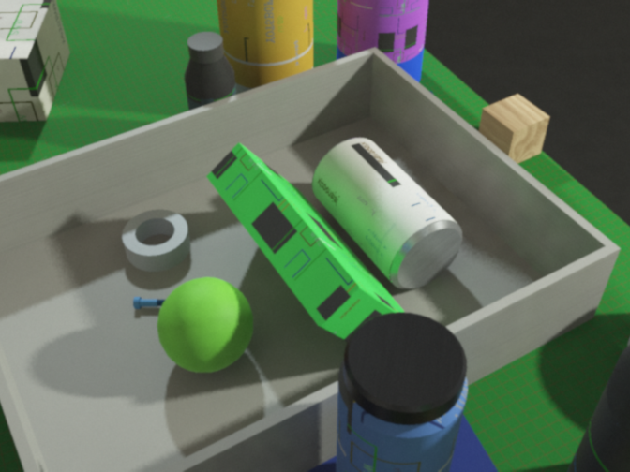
- dist the box at <300, 244> to the block at <515, 127>, in metres? Answer in JSON.
- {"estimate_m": 0.267}
- Measured from the camera, is the block at <515, 127> farther than the can at <386, 213>? Answer in JSON.
- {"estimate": true}
- Estimate how far from the lens the surface at <107, 154> is. (in metres) Answer in JSON.
- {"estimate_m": 0.627}
- Tell me how far into the scene the box at <300, 244> sits, measured from the camera. (in metres) Answer in JSON.
- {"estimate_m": 0.520}
- the camera and the surface at <483, 166> less than 0.27m apart? Answer in JSON.
- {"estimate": false}
- Is the surface at <428, 267> further away from the camera than the surface at <52, 446>? Answer in JSON.
- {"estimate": true}
- Estimate the camera's range to the surface at <385, 207>. (in metres) Answer in JSON.
- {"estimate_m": 0.580}
- Would you say the surface at <62, 456> is behind the surface at <554, 264>, depth-wise, from the camera's view? Answer in JSON.
- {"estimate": false}
